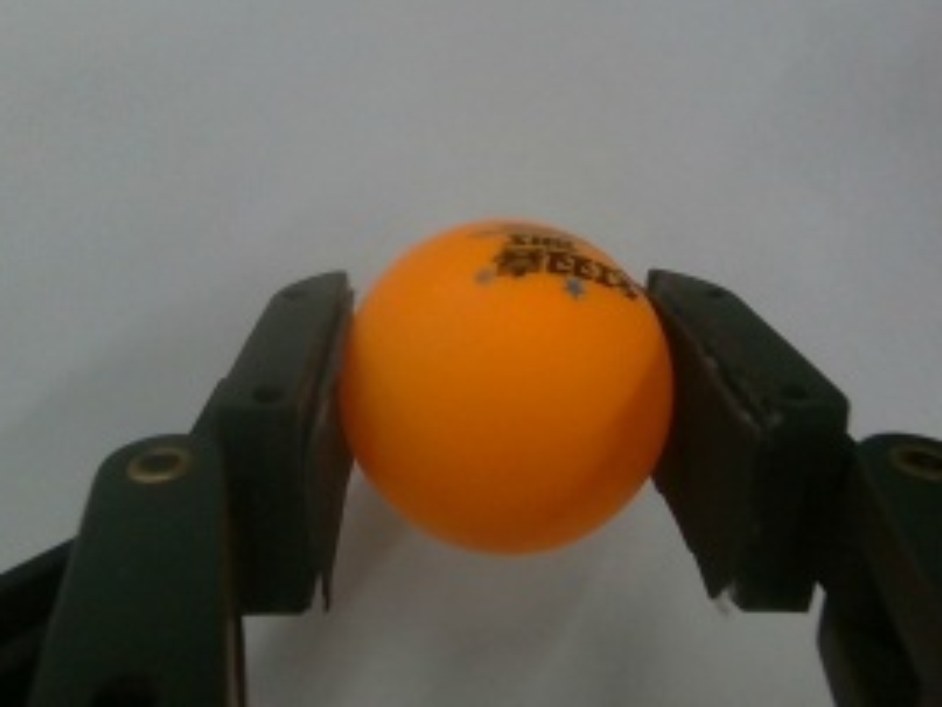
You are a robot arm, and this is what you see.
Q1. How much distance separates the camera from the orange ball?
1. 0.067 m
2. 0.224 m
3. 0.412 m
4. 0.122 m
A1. 1

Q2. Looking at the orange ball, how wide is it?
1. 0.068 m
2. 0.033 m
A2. 2

